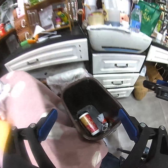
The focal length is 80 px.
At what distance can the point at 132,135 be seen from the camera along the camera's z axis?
5.9 centimetres

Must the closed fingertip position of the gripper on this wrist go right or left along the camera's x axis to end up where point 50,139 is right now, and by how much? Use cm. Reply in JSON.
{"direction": "left", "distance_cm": 7.1}

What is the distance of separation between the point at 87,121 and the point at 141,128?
0.485m

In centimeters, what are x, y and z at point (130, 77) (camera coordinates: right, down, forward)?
(40.9, -6.4, 60.7)

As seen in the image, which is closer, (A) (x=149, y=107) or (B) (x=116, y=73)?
(B) (x=116, y=73)

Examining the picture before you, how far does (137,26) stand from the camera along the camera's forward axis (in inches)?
11.28

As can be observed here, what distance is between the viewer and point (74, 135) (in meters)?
0.216

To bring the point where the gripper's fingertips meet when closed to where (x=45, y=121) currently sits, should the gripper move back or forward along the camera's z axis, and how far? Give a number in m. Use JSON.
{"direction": "back", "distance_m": 0.052}

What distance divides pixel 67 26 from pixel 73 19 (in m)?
0.157

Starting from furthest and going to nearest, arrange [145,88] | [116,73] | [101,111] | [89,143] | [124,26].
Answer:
[145,88]
[116,73]
[101,111]
[124,26]
[89,143]

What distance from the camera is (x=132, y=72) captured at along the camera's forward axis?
1.958 ft

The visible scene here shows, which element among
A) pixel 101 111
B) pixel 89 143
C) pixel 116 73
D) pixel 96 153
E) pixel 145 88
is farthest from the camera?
pixel 145 88

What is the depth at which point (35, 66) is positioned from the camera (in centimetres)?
50.7

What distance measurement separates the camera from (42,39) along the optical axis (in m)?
0.439

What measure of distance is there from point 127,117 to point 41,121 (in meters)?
0.102

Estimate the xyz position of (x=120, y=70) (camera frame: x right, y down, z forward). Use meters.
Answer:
(0.285, -0.111, 0.572)

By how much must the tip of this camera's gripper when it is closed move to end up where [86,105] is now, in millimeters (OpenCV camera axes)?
(15, 127, 490)

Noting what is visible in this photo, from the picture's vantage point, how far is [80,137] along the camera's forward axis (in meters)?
0.244

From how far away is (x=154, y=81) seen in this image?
0.710 meters

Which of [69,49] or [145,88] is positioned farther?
[145,88]

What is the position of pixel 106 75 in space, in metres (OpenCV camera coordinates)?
(0.176, -0.064, 0.601)

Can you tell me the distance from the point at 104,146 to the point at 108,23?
0.630 meters

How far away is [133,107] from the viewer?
799mm

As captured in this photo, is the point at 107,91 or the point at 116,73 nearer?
the point at 107,91

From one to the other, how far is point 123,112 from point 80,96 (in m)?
0.428

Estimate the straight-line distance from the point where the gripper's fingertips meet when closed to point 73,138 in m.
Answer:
0.133

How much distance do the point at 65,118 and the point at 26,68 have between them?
0.528 metres
